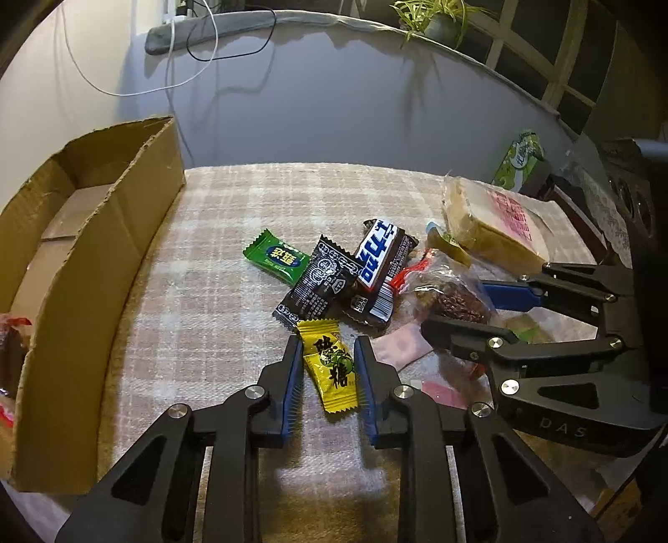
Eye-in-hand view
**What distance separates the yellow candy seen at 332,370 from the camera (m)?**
Around 0.116 meters

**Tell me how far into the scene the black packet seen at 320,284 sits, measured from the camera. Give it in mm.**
Around 128 millimeters

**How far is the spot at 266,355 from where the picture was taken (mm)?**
Around 123 millimeters

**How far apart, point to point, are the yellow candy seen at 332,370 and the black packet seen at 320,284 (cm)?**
Around 4.2 centimeters

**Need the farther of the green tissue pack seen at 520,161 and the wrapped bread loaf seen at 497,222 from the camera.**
The green tissue pack

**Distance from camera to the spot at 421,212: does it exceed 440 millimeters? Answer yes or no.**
No

